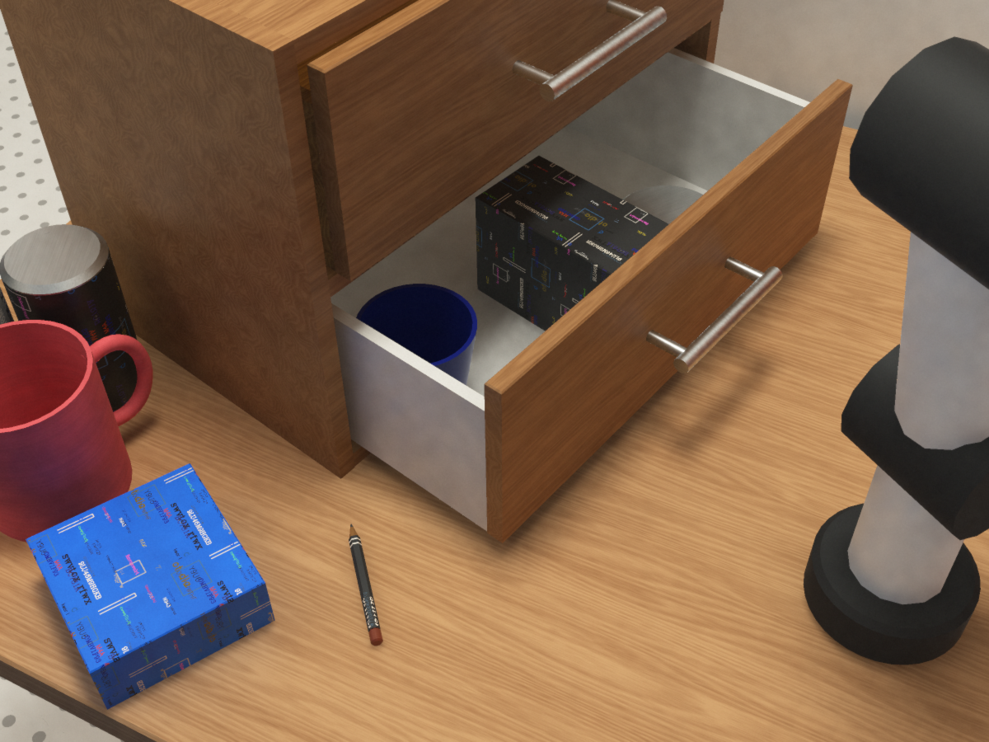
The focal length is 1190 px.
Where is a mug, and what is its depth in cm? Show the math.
Pixel: (67, 439)
Endpoints: (76, 332), (76, 515)
Size in pixels = 515 − 332 = 183 px
Actual size ≈ 11.1 cm
Depth = focal length × actual size ÷ size in pixels = 1190 × 11.1 ÷ 183 = 72.2 cm
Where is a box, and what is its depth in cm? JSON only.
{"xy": [552, 239], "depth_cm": 77.6}
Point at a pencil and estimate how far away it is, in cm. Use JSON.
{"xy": [365, 588], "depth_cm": 70.2}
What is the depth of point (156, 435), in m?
0.80
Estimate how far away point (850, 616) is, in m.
0.66
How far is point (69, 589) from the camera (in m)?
0.66
